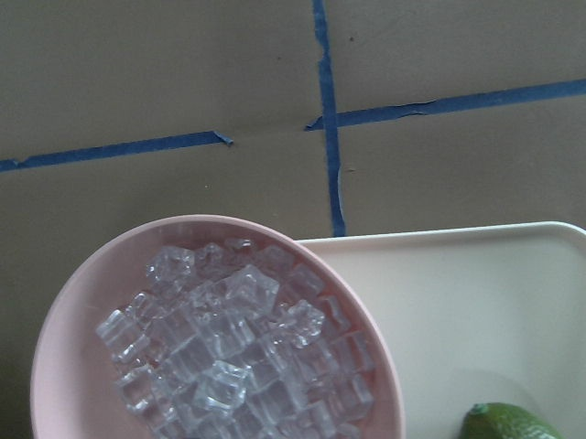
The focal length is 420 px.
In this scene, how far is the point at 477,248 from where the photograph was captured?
285 millimetres

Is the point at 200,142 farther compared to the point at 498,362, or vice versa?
the point at 200,142

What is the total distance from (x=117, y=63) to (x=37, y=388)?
9.76 inches

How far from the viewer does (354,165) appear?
1.006 feet

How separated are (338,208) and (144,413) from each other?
0.188 m

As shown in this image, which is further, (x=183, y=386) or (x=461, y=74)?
(x=461, y=74)

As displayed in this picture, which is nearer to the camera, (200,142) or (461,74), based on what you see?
(461,74)

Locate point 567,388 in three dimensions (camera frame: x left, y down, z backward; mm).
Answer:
(-175, 110, -270)

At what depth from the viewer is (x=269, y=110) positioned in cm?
32.0

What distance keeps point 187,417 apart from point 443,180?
0.228 m

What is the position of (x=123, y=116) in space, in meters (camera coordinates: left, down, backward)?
(0.139, -0.083, -0.345)

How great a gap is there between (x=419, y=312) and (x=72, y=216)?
0.285 meters

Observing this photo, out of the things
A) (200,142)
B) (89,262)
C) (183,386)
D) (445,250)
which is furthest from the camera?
(200,142)

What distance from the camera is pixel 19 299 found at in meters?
0.360

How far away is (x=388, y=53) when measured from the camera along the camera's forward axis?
0.304 m

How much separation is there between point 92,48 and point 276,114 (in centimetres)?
17.1

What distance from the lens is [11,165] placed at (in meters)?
0.364

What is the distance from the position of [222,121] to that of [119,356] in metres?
0.182

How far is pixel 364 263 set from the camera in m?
0.300

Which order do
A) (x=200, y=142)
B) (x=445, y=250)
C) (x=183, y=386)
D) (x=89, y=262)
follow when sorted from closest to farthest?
(x=89, y=262), (x=183, y=386), (x=445, y=250), (x=200, y=142)

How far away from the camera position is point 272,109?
32.0 cm

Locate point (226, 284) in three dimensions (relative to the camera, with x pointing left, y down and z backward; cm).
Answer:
(4.2, 4.2, -26.3)

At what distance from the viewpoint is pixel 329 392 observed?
0.817 ft
